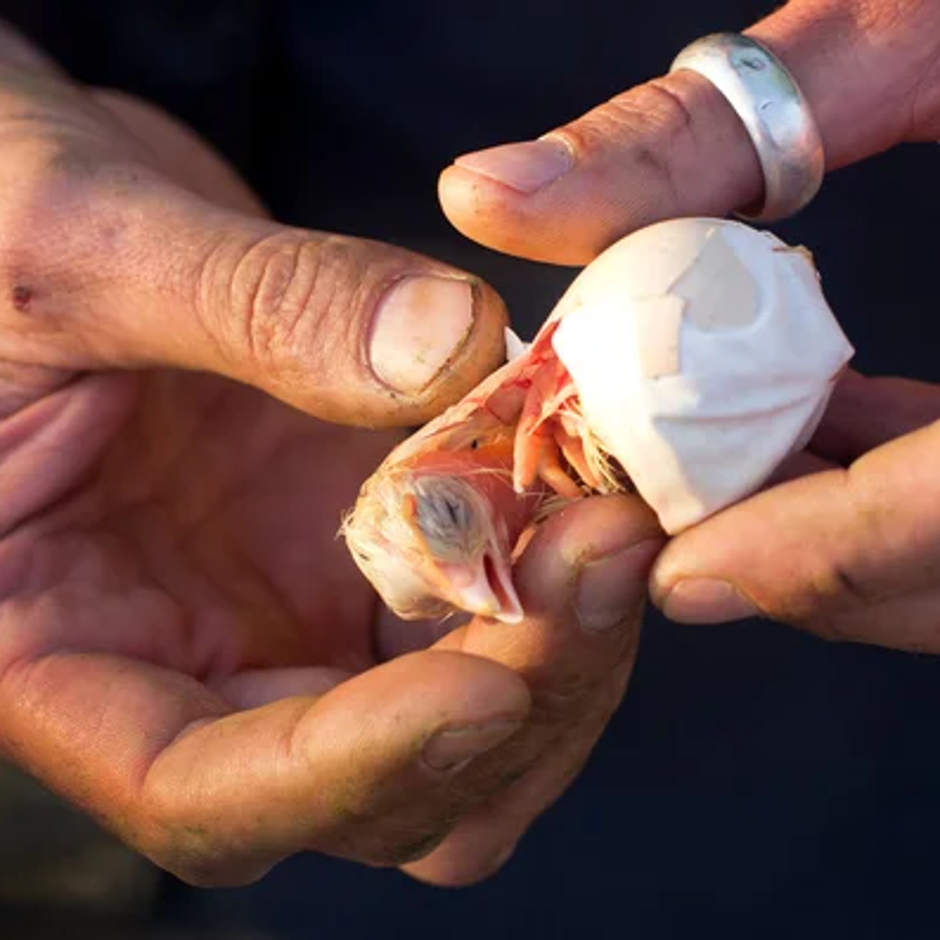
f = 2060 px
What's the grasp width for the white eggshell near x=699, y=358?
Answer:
About 0.036 m.
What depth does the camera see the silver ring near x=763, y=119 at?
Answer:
About 0.271 m.
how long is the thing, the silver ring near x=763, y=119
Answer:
About 0.025 m.
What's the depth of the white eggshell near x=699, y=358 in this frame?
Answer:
About 0.245 m.
